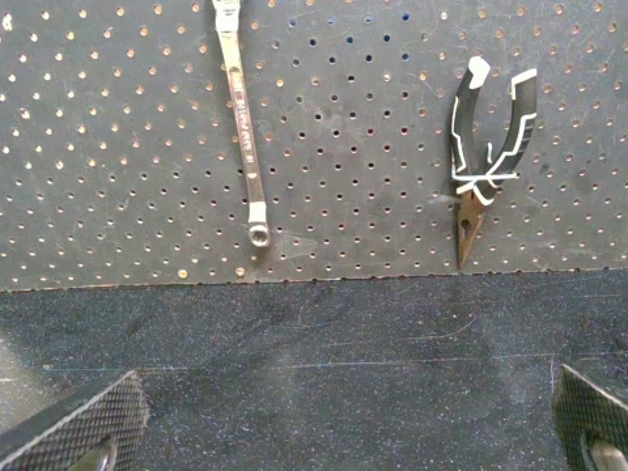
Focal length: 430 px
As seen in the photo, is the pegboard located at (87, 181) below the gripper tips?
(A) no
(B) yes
(A) no
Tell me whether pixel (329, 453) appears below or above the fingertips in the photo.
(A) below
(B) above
(A) below
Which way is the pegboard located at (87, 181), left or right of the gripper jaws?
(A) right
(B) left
(B) left
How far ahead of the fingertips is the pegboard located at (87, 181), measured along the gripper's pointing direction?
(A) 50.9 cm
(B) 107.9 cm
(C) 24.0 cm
(C) 24.0 cm
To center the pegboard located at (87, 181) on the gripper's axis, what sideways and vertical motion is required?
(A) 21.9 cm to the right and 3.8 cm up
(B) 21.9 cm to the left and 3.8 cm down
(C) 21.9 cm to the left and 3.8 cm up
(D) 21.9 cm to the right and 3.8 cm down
(B) 21.9 cm to the left and 3.8 cm down
